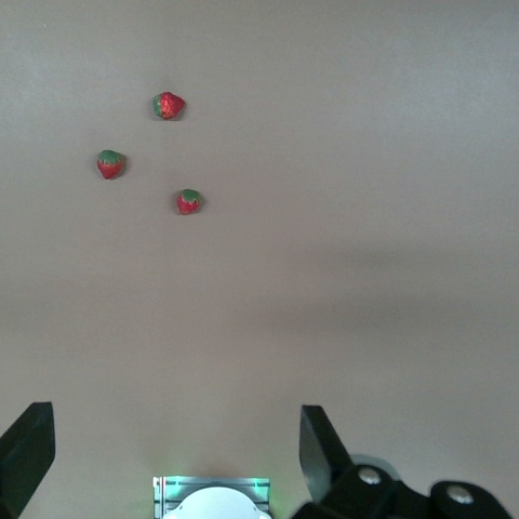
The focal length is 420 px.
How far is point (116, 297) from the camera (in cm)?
61.7
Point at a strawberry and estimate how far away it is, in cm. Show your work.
Location: (169, 105)
Edge pixels: (153, 98), (179, 111)
Apparent span = sqrt((179 - 153)**2 + (111 - 98)**2) = 29 px
Real span ~ 3.6 cm
Depth = focal length * real span / apparent span = 420 * 3.6 / 29 = 52.1 cm
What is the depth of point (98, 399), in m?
0.665
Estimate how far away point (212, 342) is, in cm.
63.8
